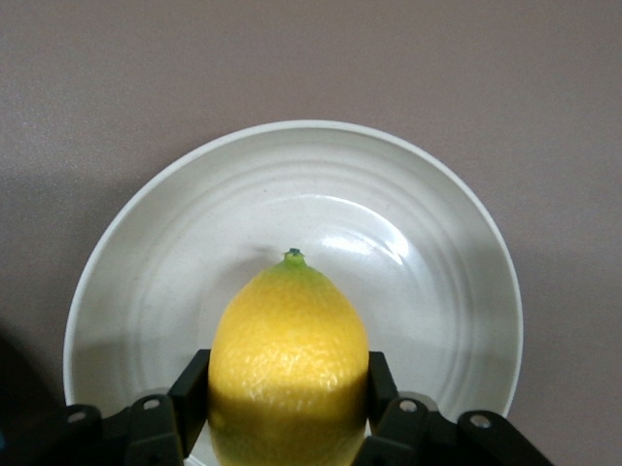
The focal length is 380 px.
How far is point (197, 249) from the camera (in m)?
0.161
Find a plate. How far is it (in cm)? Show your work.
Pixel: (175, 252)
Opposite edges: (86, 265), (514, 272)
Span in the image = √((514 − 86)² + (272 − 265)²) = 428 px
True span ≈ 18.0 cm
Depth = focal length × true span / span in the image = 380 × 18.0 / 428 = 16.0 cm
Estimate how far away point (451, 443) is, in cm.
10.4
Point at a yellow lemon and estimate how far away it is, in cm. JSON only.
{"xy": [289, 364], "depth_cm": 11.9}
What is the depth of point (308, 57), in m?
0.173
